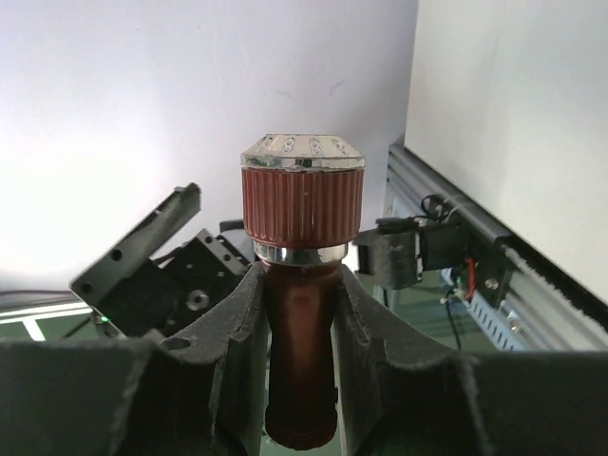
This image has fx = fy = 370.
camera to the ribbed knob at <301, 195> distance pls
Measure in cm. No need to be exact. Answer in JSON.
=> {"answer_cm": 11}
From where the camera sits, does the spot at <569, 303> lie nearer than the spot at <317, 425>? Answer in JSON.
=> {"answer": false}
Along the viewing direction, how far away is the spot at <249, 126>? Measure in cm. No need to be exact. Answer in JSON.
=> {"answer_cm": 70}
